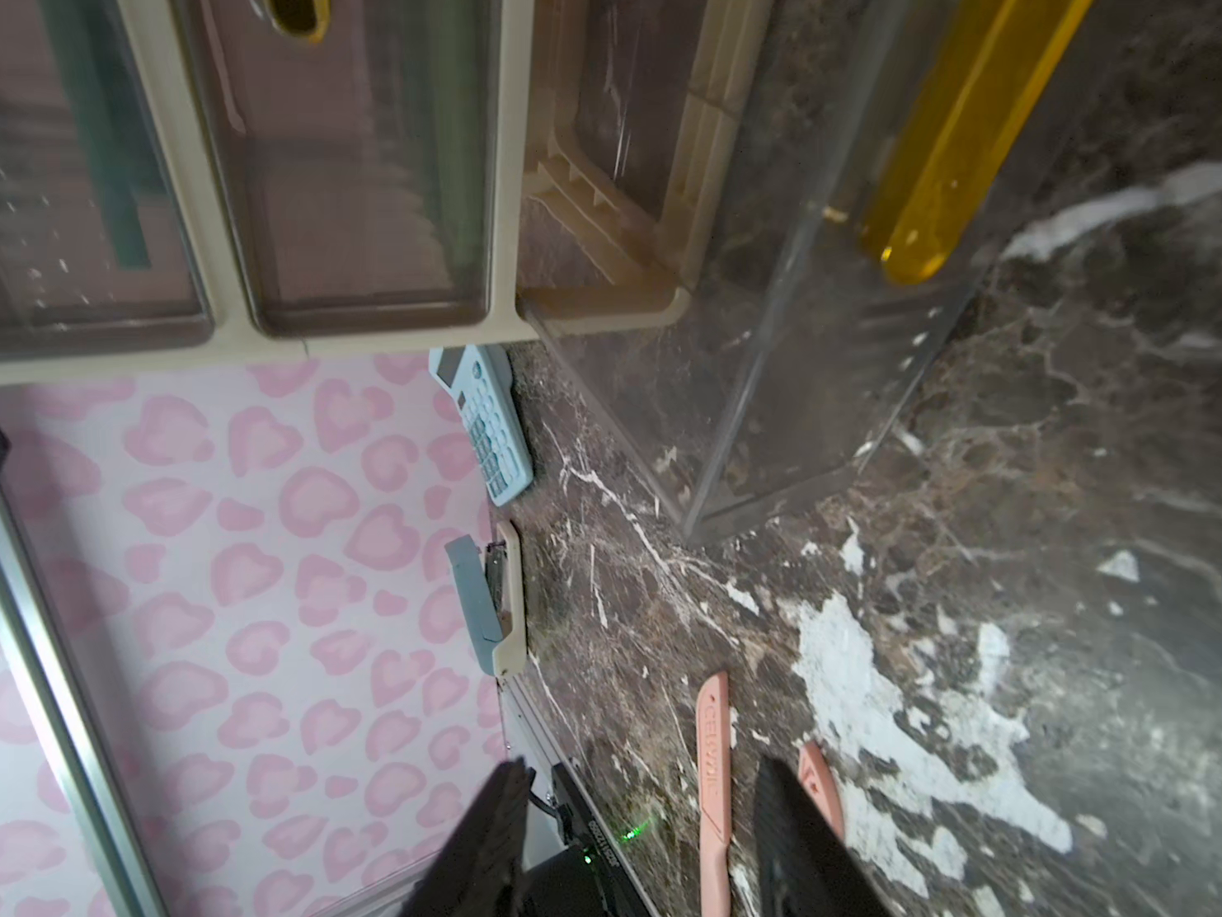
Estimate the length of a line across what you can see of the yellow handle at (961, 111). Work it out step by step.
Real span ≈ 1.5 cm
Edge pixels: (922, 90), (1014, 140)
Span in pixels = √((1014 − 922)² + (140 − 90)²) = 105 px
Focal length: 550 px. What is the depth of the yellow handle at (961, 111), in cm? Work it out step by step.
Depth = focal length × real span ÷ span in pixels = 550 × 1.5 ÷ 105 = 7.9 cm
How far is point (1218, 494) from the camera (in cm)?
10.5
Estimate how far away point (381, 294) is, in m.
0.167
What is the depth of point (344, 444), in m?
0.576
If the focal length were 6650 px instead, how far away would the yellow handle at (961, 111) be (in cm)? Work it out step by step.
Depth = focal length × real span ÷ span in pixels = 6650 × 1.5 ÷ 105 = 95.0 cm
